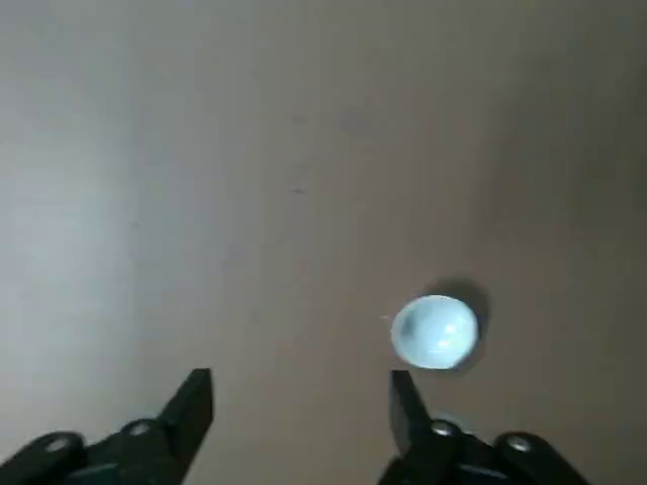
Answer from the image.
### Estimate the camera's range to the spot at (15, 267). [mm] Reply in plain English.
Measured from the camera, the spot at (15, 267) is 333 mm away.

### Identify whichever of the spot at (570, 169) and the spot at (294, 420) lies farther from the camera. Reply in plain English.
Given the spot at (570, 169) and the spot at (294, 420), the farther one from the lens is the spot at (294, 420).

### Camera-to-spot at (528, 180) range? [mm] Reply in plain English.
Judging by eye, the spot at (528, 180) is 300 mm from the camera.

### Camera distance of the crucible at (434, 331)? [mm] Reply in plain English.
The crucible at (434, 331) is at a depth of 327 mm.

### What's the camera depth reading for the spot at (518, 171)? [mm] Reply in plain English.
The spot at (518, 171) has a depth from the camera of 299 mm.

### Work out how far the spot at (562, 289) is from the camera's viewpoint. [mm] Reply in plain English.
The range from the camera to the spot at (562, 289) is 322 mm.

### How much distance separates the camera from the spot at (538, 201)? [mm] Reply in plain English.
The depth of the spot at (538, 201) is 304 mm.

### Based on this photo, what's the distance between the spot at (538, 201) and the crucible at (434, 331)? [mm] Reply in plain English.
The vector from the spot at (538, 201) to the crucible at (434, 331) has a length of 133 mm.

